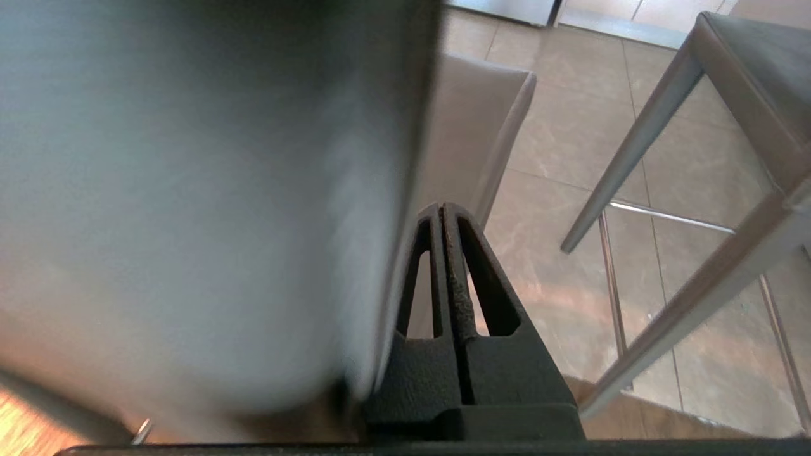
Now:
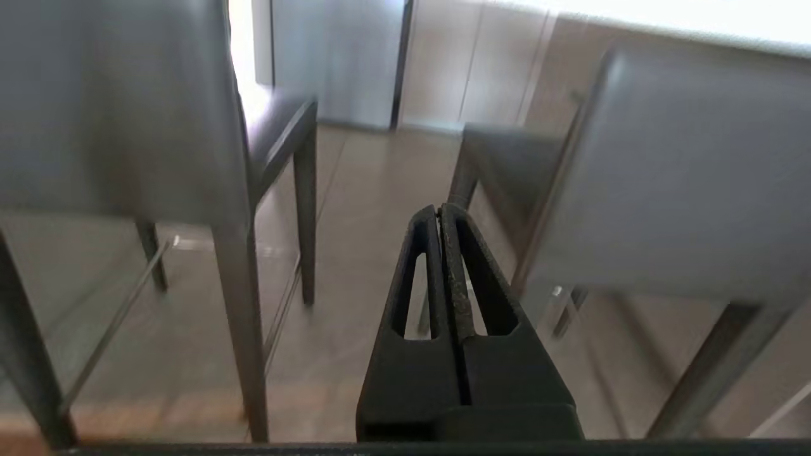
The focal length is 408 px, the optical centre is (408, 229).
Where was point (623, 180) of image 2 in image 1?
out of view
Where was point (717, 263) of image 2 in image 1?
out of view
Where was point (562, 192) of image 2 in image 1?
out of view
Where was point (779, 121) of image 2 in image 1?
out of view
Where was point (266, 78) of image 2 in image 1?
out of view
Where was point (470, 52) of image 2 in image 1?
out of view
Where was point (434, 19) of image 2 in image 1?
out of view
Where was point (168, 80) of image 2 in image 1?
out of view
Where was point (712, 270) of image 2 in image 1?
out of view
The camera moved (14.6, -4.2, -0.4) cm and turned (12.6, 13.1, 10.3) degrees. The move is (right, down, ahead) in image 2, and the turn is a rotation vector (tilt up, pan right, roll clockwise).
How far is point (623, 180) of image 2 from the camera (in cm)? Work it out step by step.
Same point in image 1: out of view, so can't triangulate
Depth by eye ~ 40.2 cm
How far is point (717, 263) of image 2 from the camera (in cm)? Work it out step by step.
Same point in image 1: out of view, so can't triangulate
Depth by eye ~ 46.8 cm
